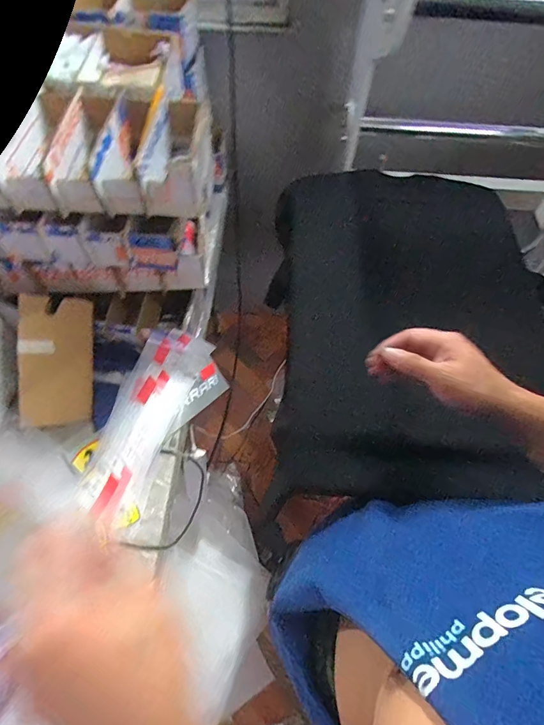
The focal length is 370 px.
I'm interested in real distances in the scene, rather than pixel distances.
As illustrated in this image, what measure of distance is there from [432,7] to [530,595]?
64.6cm

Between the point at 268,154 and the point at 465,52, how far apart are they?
18.02 inches

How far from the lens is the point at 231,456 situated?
138.8cm

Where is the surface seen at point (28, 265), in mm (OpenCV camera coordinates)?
(-385, -153, 590)

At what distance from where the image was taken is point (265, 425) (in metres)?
1.464

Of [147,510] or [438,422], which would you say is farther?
[147,510]

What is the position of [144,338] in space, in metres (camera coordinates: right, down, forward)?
(-0.226, -0.042, 0.661)

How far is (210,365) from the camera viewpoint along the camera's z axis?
0.712 meters

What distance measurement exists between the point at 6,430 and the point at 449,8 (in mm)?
817

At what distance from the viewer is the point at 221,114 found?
2.847 feet

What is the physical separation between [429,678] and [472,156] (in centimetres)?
97.9

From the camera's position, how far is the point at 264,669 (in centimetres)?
66.1

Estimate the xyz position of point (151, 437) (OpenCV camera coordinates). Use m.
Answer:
(-0.195, 0.121, 0.602)

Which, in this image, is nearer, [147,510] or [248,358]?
[147,510]

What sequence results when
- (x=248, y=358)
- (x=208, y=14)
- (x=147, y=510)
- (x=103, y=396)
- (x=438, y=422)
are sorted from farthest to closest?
(x=248, y=358) > (x=208, y=14) > (x=103, y=396) > (x=147, y=510) > (x=438, y=422)

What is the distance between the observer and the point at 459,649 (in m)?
0.185

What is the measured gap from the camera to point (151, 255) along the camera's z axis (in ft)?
1.822

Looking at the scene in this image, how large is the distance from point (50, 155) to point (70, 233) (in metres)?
0.099

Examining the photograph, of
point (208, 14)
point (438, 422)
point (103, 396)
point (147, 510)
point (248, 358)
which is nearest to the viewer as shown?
point (438, 422)

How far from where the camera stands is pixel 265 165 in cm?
95.3

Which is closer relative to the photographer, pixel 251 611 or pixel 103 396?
pixel 103 396

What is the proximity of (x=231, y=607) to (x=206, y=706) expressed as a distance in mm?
154

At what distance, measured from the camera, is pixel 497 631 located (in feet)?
0.594
